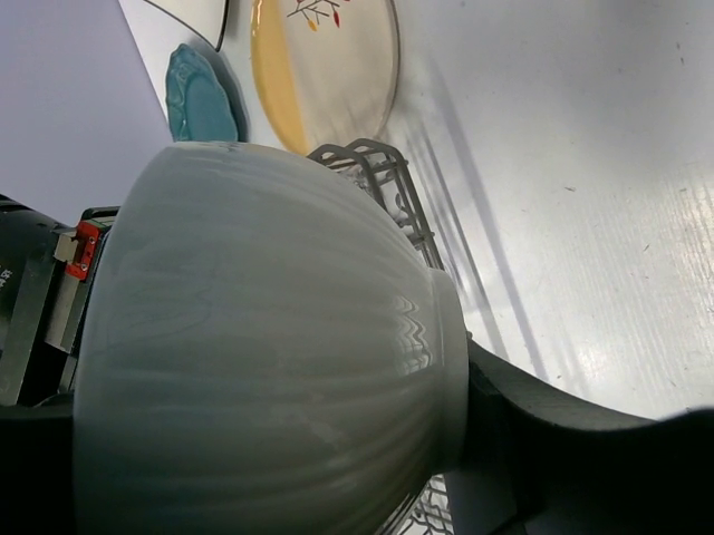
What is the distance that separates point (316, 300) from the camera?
7.6 cm

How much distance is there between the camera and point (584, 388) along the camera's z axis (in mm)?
330

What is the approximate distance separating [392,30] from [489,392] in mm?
334

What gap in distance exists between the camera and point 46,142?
0.625 meters

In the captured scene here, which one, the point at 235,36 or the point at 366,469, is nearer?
the point at 366,469

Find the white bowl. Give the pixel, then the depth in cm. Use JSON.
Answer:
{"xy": [269, 357], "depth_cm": 6.8}

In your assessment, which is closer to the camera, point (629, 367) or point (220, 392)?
point (220, 392)

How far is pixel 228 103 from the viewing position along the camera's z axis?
532 mm

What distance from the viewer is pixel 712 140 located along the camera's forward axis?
8.98 inches

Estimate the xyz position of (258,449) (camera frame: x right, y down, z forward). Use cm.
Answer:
(-1.4, 2.6, 6.3)

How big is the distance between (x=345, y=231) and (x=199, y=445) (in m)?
0.046

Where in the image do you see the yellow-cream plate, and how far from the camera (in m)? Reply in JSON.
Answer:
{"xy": [336, 57], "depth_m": 0.392}

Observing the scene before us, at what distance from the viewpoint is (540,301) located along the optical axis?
33.3 cm

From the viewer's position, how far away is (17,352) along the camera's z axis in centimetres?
15.2

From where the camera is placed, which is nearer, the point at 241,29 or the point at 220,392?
the point at 220,392

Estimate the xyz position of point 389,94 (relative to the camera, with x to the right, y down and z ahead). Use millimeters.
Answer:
(29, -146, 361)

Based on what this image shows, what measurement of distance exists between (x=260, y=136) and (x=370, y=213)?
0.477 m

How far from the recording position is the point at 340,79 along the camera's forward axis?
398mm

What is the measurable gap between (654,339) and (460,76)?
0.737ft
